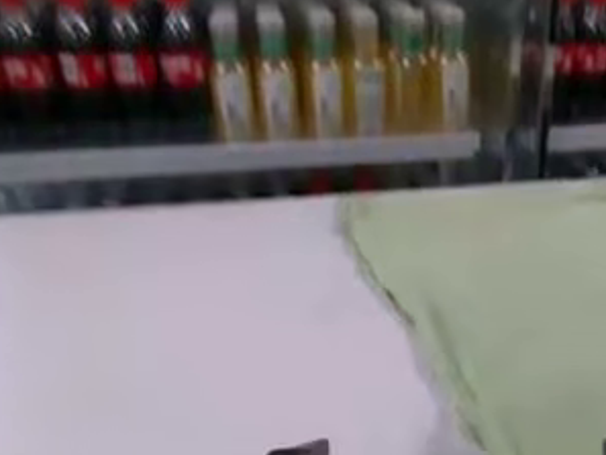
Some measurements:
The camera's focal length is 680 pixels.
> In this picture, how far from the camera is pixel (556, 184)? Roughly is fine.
659 millimeters
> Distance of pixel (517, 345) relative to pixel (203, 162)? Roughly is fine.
792 millimeters
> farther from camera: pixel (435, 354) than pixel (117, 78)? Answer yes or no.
no
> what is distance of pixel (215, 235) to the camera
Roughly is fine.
597 millimeters
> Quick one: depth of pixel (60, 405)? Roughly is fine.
387 millimeters
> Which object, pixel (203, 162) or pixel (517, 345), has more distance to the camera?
pixel (203, 162)
